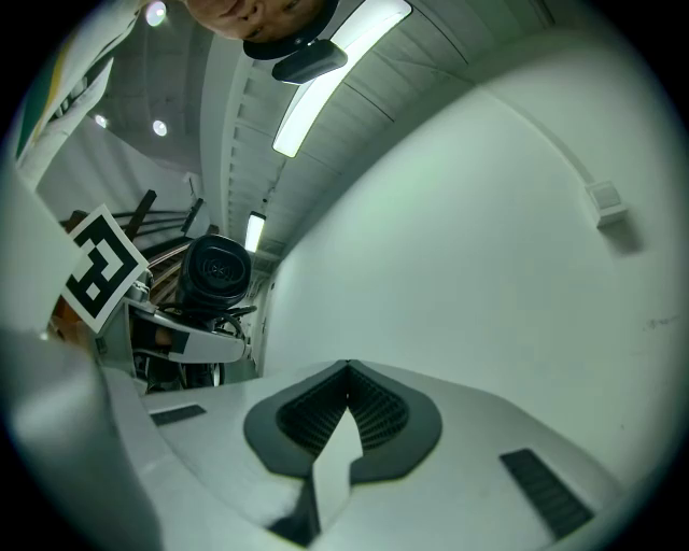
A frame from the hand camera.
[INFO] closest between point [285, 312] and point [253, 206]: point [285, 312]
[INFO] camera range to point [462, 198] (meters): 0.4
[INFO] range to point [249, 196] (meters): 1.9
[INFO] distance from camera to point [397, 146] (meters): 0.8
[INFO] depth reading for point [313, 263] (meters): 1.4
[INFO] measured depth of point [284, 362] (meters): 1.4
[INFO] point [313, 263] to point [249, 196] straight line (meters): 1.5
